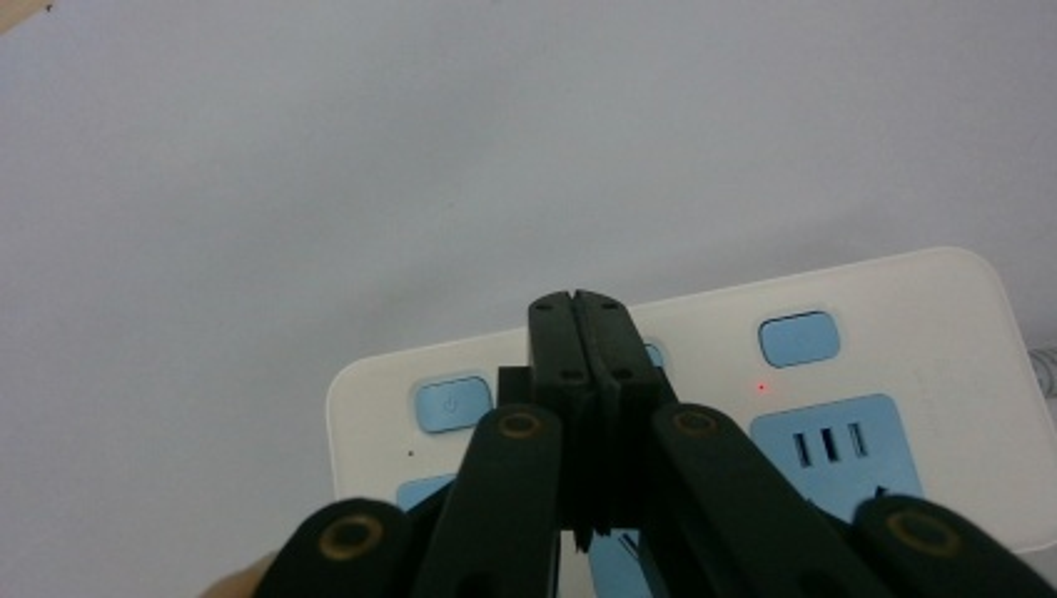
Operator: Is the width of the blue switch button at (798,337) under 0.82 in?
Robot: Yes.
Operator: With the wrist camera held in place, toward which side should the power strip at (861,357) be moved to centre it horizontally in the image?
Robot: Left.
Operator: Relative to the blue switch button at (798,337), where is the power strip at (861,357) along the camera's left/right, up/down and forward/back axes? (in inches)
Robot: 0.6 in right, 0.2 in down, 0.1 in back.
